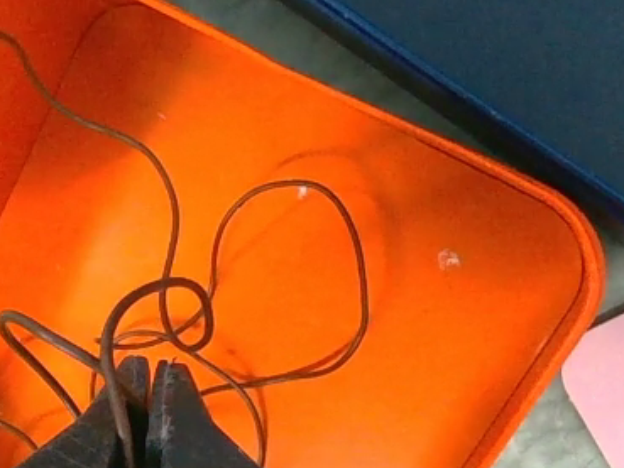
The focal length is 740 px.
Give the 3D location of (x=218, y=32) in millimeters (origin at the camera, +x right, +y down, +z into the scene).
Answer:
(-24, -50, 186)

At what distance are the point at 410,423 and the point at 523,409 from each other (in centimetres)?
6.5

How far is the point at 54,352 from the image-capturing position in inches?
10.21

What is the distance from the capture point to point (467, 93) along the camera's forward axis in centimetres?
17.1

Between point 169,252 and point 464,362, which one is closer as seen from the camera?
point 464,362

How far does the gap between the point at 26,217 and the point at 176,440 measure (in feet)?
0.639

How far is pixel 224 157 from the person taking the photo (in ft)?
0.804

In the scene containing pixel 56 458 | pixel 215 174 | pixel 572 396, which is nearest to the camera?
pixel 56 458

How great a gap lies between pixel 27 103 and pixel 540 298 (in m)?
0.177

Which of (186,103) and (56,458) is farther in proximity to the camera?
(186,103)

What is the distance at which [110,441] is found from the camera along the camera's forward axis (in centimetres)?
9.2

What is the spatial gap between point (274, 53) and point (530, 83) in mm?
78

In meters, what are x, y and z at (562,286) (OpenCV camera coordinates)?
(0.069, 0.015, 0.220)

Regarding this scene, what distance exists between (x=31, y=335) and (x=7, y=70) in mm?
97

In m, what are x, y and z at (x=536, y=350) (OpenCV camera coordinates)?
(0.063, 0.034, 0.220)

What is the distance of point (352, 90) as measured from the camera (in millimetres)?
238

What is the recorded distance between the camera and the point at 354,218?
23.4 cm

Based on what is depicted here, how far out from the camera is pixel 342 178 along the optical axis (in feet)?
0.774

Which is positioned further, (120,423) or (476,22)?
(476,22)

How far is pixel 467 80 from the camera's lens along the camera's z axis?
0.748ft

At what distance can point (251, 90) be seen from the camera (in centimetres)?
24.4

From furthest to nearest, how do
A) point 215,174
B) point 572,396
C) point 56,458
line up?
point 215,174
point 572,396
point 56,458

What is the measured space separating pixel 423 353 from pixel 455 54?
0.291 feet
